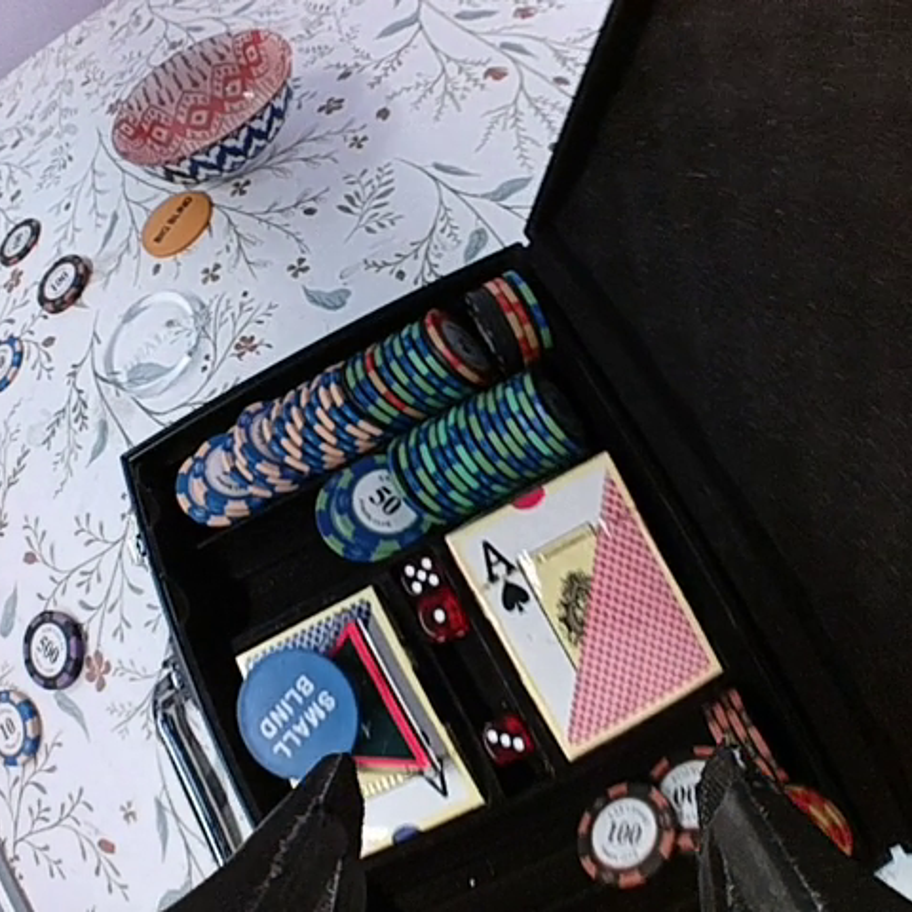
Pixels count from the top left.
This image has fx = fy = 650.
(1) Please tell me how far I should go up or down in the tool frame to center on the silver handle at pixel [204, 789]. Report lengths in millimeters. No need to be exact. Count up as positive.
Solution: -140
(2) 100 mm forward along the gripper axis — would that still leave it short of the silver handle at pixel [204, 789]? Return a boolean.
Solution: false
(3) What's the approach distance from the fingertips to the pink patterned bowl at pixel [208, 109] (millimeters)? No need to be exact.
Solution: 346
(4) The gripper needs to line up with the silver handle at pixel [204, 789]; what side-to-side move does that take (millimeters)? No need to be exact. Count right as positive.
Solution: -137
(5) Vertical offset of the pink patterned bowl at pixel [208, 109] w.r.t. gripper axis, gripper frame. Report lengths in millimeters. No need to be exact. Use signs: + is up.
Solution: +141
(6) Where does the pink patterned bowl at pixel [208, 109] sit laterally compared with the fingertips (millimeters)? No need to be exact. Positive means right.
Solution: -203
